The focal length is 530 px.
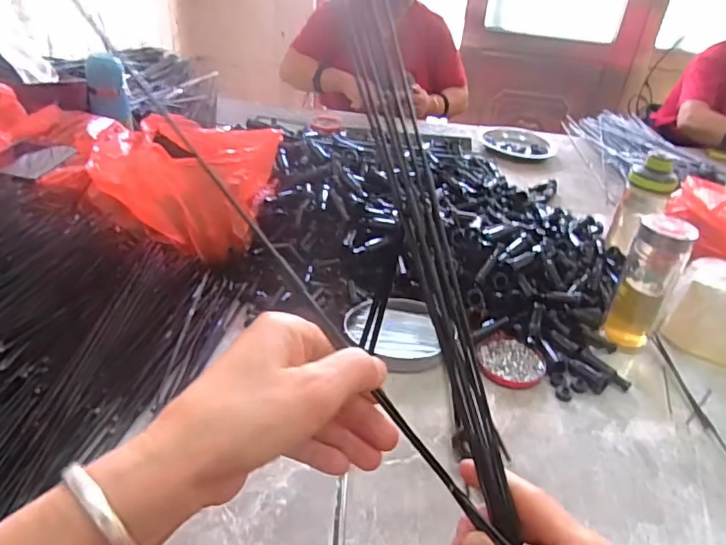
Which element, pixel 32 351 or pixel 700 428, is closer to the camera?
pixel 32 351

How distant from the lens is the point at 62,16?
1.10 meters

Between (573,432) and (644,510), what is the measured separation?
98 millimetres

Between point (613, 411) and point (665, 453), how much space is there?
0.213ft

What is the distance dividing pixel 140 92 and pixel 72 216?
63.9 cm

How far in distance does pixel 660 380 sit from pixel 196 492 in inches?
23.95

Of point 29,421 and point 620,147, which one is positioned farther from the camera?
point 620,147

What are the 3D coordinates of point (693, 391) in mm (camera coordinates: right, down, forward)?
(400, 144, 625)

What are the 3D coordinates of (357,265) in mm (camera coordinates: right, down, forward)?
(-7, -9, 728)

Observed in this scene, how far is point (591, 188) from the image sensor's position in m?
1.14

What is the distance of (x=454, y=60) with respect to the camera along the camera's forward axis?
1.54 meters

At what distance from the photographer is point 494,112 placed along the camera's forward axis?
2084mm

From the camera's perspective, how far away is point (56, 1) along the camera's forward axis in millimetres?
1070

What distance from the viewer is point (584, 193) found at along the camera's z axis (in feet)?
3.65

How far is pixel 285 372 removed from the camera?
241mm

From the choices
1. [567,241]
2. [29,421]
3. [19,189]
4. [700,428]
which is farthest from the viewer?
[567,241]

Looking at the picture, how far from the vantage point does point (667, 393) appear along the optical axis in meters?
0.62

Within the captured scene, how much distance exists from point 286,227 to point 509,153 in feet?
2.39

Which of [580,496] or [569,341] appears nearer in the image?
[580,496]

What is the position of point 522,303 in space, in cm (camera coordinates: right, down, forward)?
(21.0, 4.0, 69.1)

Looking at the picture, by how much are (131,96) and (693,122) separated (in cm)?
134.9

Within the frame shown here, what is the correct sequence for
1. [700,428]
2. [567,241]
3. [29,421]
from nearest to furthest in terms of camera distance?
[29,421], [700,428], [567,241]

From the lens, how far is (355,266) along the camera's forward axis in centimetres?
72.9
